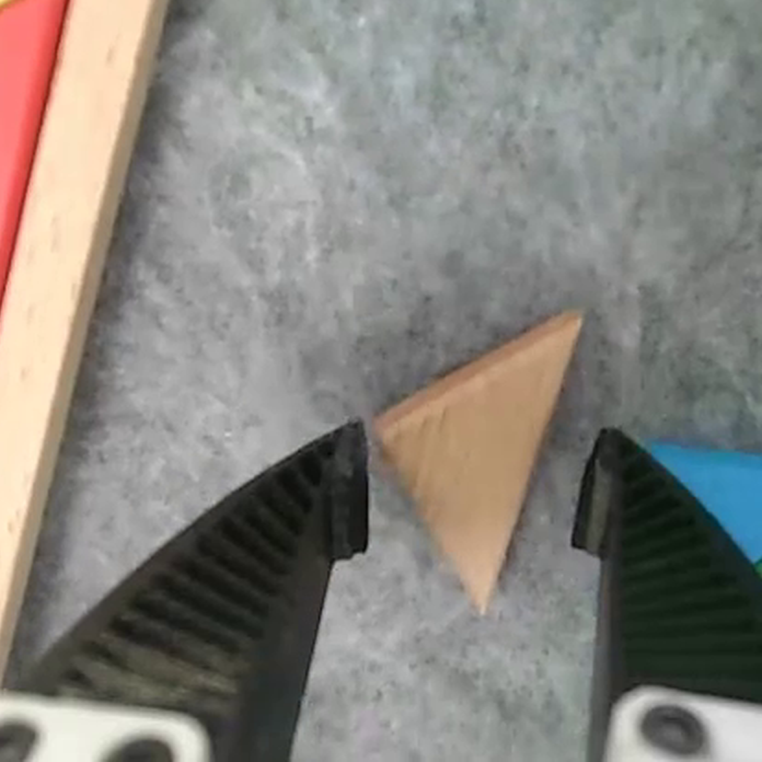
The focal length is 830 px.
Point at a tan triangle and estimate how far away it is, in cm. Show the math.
Location: (462, 440)
Edge pixels: (386, 414), (534, 463)
Span in the image = √((534 − 386)² + (463 − 414)²) = 156 px
Real span ≈ 2.3 cm
Depth = focal length × real span / span in the image = 830 × 2.3 / 156 = 12.2 cm
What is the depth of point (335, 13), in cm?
11.4
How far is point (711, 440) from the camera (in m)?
0.130
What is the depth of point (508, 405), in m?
0.120
